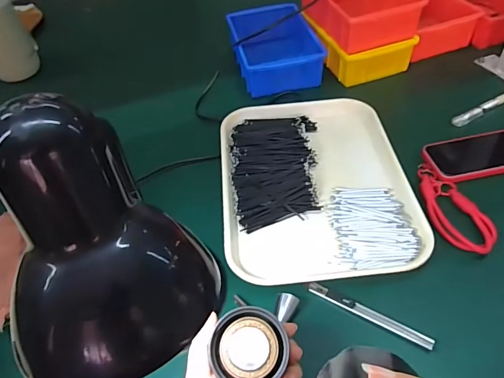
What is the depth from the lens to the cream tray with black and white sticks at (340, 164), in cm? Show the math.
Edge pixels: (224, 234), (434, 235)
Physical size across the view ≈ 27.5 cm
Size in the image = √((434 − 224)² + (235 − 234)²) = 210 px
Focal length ≈ 410 px
Depth = focal length × physical size / size in the image = 410 × 27.5 / 210 = 53.7 cm
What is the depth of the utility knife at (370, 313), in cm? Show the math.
Edge pixels: (308, 285), (433, 346)
Physical size across the view ≈ 14.0 cm
Size in the image = √((433 − 308)² + (346 − 285)²) = 139 px
Depth = focal length × physical size / size in the image = 410 × 14.0 / 139 = 41.3 cm
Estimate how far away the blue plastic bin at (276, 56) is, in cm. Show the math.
Edge pixels: (237, 62), (324, 46)
Physical size across the view ≈ 15.6 cm
Size in the image = √((324 − 237)² + (62 − 46)²) = 88 px
Depth = focal length × physical size / size in the image = 410 × 15.6 / 88 = 72.7 cm
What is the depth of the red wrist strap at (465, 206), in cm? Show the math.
Edge pixels: (417, 172), (492, 248)
Physical size across the view ≈ 12.8 cm
Size in the image = √((492 − 417)² + (248 − 172)²) = 107 px
Depth = focal length × physical size / size in the image = 410 × 12.8 / 107 = 49.0 cm
